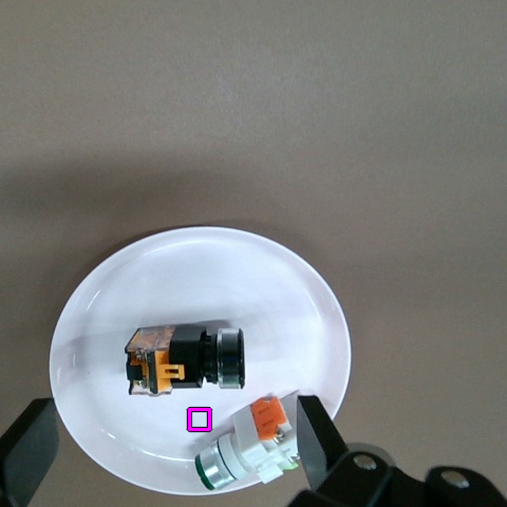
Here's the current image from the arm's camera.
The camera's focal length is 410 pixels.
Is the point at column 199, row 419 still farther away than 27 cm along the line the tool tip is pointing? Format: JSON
{"estimate": false}
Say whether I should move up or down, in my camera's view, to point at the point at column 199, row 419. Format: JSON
{"estimate": "down"}
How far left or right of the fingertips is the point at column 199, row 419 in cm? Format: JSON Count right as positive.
{"right_cm": 0.9}
